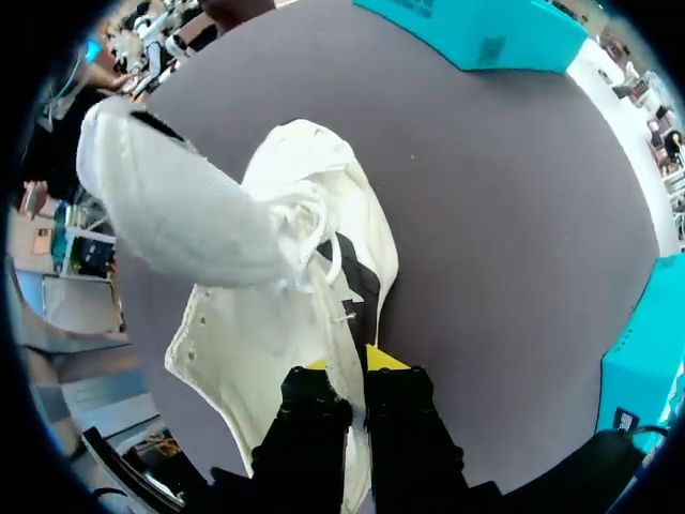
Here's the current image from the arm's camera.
The point at x=428, y=124 is less than 8 centimetres from camera, true?
A: Yes B: No
=> B
Find the distance between the point at x=395, y=354 and the camera.
A: 4.7 centimetres B: 17.1 centimetres C: 9.0 centimetres
=> B
For the log: distance between the point at x=428, y=124 and the point at x=470, y=354?
A: 54.2 centimetres B: 34.2 centimetres C: 21.6 centimetres
=> C
